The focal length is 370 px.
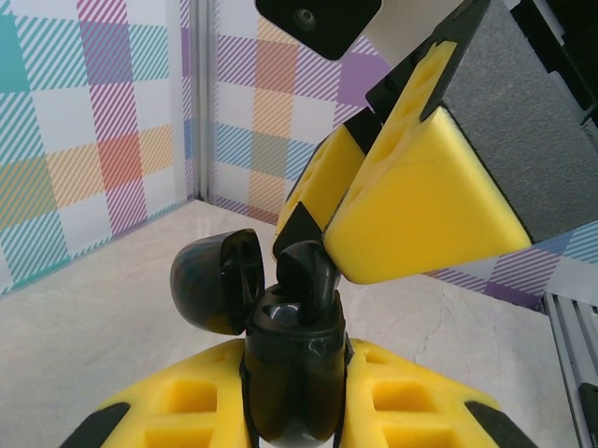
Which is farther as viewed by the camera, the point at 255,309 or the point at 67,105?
the point at 67,105

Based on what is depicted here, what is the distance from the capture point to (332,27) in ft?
0.453

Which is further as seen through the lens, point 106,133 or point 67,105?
point 106,133

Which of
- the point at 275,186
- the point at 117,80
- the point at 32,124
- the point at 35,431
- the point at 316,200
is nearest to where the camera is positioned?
the point at 316,200

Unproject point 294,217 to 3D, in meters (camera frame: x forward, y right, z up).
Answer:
(0.128, 0.000, 0.003)

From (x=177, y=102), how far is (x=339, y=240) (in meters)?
0.750

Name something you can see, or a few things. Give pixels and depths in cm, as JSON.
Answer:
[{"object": "black earbud", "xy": [308, 273], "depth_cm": 7.6}, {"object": "black charging case", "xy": [292, 373], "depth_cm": 6.5}]

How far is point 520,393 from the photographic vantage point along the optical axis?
444 mm

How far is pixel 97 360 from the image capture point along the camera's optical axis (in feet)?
1.391

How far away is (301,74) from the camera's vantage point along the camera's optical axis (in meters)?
0.691

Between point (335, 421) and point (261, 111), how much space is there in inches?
29.22

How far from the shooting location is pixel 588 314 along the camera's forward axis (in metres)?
0.603

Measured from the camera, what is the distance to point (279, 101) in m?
0.730

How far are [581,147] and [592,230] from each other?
0.654 meters

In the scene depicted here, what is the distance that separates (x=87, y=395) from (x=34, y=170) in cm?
32.8

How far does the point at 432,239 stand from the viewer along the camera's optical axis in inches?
3.03

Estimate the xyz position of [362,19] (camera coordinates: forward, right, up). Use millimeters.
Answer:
(132, 25, 75)

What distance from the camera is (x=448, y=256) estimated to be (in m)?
0.077
